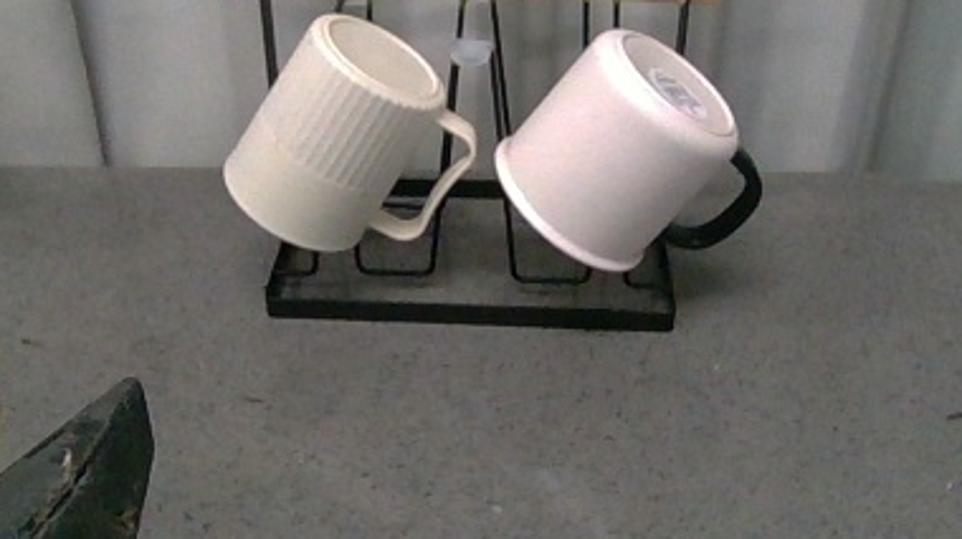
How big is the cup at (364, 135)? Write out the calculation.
True size ≈ 11.6 cm
Edges: (294, 245), (417, 53)
Size in the image = √((417 − 294)² + (245 − 53)²) = 228 px
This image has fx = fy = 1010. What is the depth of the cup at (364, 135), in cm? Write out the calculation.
Depth = focal length × true size / size in the image = 1010 × 11.6 / 228 = 51.4 cm
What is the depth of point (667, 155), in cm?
46.1
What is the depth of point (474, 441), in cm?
48.0
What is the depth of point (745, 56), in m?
0.698
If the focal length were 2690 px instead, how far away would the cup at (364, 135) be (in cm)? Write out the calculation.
Depth = focal length × true size / size in the image = 2690 × 11.6 / 228 = 136.9 cm
